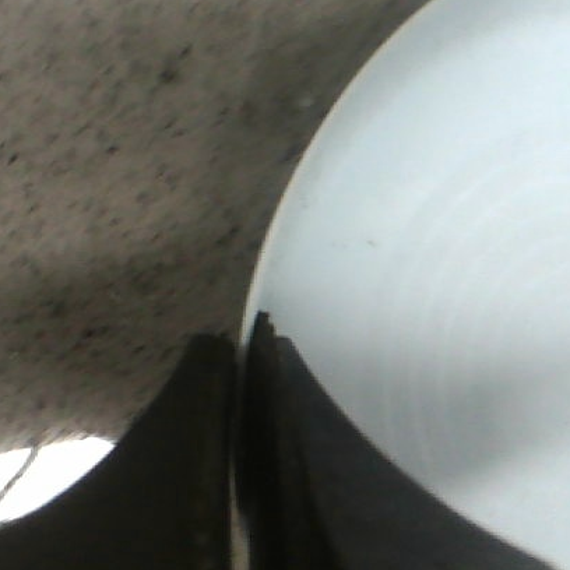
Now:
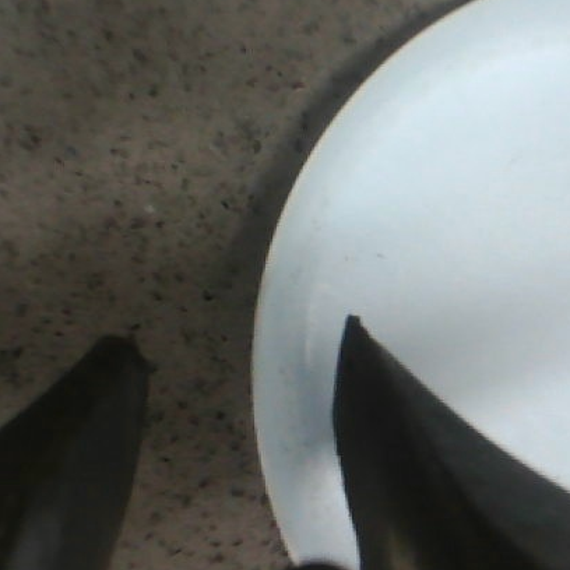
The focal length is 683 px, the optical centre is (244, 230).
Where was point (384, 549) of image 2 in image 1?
on the gripper
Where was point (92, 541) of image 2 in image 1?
on the gripper
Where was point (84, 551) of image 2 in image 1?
on the gripper
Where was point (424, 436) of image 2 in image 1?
on the gripper
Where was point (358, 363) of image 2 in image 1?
on the gripper
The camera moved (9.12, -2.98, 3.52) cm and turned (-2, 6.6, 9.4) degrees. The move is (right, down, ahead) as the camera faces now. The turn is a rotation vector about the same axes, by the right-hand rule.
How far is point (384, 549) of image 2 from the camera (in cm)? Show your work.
In image 1: it moves with the camera, so can't triangulate
Depth ≈ 9.9 cm
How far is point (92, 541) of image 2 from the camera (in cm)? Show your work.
In image 1: it moves with the camera, so can't triangulate
Depth ≈ 9.8 cm
